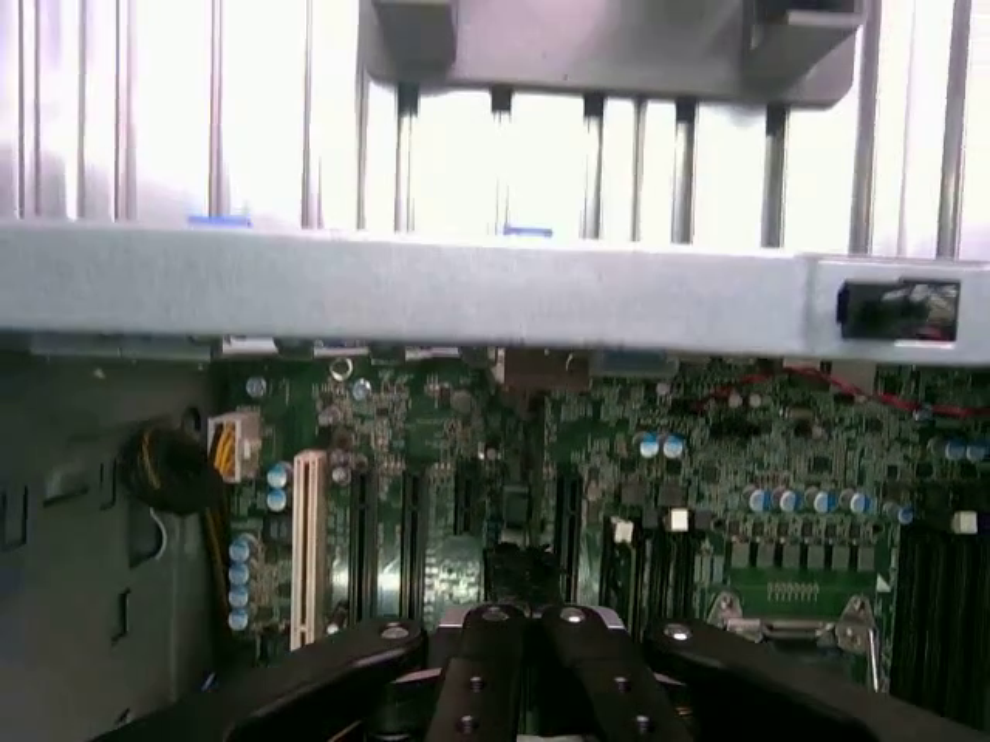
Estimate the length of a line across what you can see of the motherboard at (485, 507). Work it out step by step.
Real size ≈ 27.7 cm
Edges: (231, 495), (914, 529)
Size in the image = √((914 − 231)² + (529 − 495)²) = 684 px
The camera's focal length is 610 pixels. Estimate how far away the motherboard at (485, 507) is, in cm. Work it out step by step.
Distance = focal length × real size / size in the image = 610 × 27.7 / 684 = 24.7 cm
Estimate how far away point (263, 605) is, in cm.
24.3
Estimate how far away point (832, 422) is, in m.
0.247
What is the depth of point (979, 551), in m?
0.242
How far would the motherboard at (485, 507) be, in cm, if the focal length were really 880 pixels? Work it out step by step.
Distance = focal length × real size / size in the image = 880 × 27.7 / 684 = 35.6 cm
